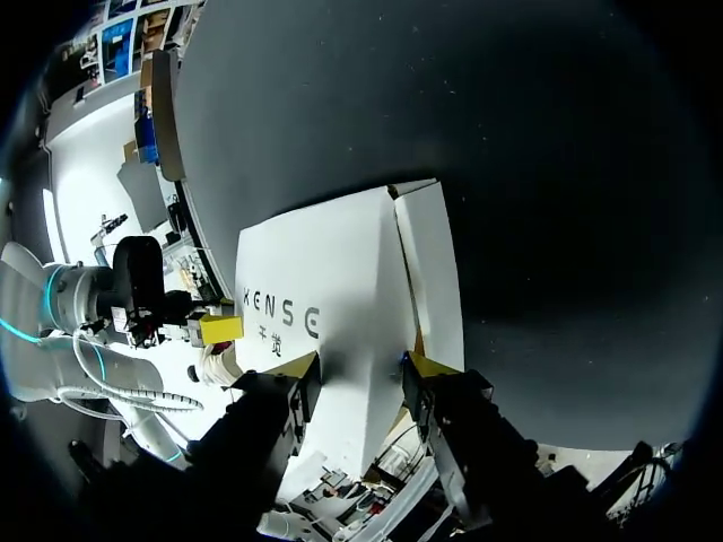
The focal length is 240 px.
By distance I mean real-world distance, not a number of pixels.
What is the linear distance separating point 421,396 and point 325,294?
6.7 centimetres

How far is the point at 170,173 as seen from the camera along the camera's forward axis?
3.583 ft

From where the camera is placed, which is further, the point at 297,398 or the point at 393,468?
the point at 393,468

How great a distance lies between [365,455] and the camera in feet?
0.328

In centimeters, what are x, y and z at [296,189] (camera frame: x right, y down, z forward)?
(-5.8, -7.1, 19.0)

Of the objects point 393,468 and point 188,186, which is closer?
point 188,186

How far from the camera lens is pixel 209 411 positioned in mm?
2446

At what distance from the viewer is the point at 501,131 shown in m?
0.077

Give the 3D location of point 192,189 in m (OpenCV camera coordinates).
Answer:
(-0.479, -0.230, 0.508)

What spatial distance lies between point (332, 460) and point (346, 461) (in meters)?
0.015

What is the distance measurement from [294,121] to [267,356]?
0.186 meters

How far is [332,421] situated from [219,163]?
372 mm

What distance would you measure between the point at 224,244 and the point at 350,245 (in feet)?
1.507

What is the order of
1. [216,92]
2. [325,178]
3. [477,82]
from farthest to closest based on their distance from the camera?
[216,92] → [325,178] → [477,82]

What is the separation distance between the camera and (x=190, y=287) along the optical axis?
2650mm

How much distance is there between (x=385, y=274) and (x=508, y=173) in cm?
7.2

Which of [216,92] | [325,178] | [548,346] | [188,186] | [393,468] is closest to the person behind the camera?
[548,346]

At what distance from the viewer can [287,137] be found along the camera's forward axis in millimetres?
167

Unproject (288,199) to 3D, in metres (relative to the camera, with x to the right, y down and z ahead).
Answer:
(-0.069, -0.067, 0.205)

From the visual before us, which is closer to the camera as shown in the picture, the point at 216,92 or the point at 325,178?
the point at 325,178

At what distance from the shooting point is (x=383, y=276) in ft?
0.323

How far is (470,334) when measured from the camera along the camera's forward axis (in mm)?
138

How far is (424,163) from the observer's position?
110 millimetres
